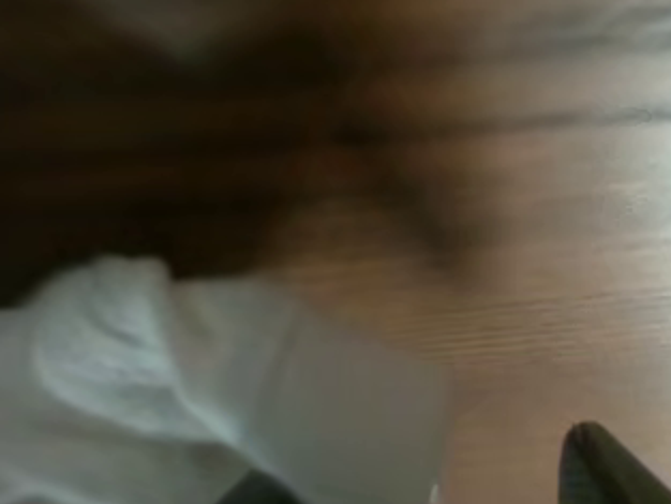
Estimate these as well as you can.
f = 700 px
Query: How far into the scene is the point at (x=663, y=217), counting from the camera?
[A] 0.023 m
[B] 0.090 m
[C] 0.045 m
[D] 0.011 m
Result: [B] 0.090 m
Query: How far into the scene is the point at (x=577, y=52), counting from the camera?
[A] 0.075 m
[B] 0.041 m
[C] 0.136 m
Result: [A] 0.075 m
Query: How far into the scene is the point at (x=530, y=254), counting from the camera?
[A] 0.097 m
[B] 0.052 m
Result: [A] 0.097 m
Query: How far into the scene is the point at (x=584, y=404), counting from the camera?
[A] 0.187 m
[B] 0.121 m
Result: [B] 0.121 m
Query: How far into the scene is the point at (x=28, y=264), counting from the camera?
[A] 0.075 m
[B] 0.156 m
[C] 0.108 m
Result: [C] 0.108 m
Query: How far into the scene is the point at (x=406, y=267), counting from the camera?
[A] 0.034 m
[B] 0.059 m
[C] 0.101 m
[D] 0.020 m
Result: [C] 0.101 m
